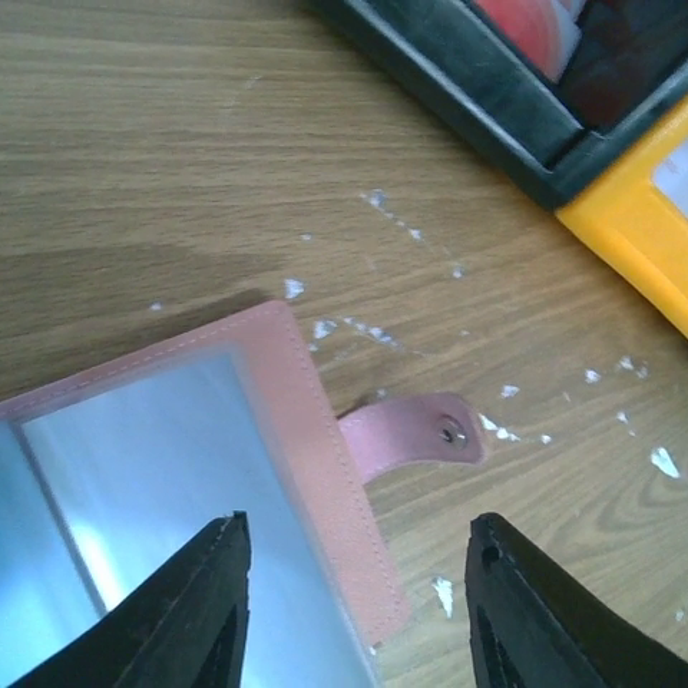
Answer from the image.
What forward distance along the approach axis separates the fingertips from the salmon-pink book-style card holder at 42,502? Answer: It's 3.0 centimetres.
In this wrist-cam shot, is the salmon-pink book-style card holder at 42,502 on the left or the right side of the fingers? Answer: Hmm, left.
